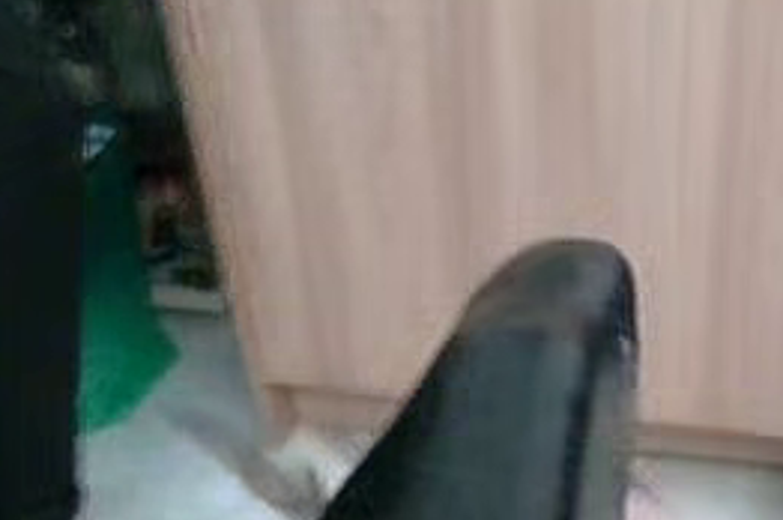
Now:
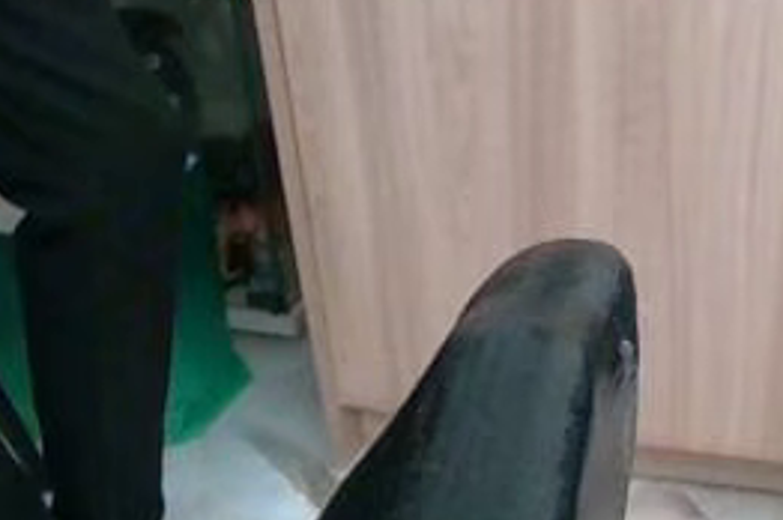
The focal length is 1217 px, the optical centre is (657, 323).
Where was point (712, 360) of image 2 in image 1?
[649, 328]
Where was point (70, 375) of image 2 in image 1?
out of view
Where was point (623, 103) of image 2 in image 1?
[547, 65]
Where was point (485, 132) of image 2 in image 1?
[406, 98]
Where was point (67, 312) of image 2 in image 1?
out of view
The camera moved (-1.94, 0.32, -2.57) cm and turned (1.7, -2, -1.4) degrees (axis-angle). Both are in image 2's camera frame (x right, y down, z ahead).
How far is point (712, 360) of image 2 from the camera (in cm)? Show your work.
Match in image 1: (649, 328)
Lens distortion: small
Corrected for the turn = (649, 328) rotated by (-1.7, 2, 1.4) degrees = (691, 364)
Disparity in x = 691 - 712 = -21 px
Pixels from centre = 691 - 657 = 34 px
Depth = (focal length * move right - pixels from centre * move ahead) / disparity = (1217 * (-1.94) - 34 * (-2.57)) / (-21) = (-2360.98 - (-87.38)) / (-21) = -2273.6 / (-21) = 108.3 cm
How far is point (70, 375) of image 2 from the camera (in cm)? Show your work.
Match in image 1: out of view, so can't triangulate
Depth by eye ~ 89.3 cm
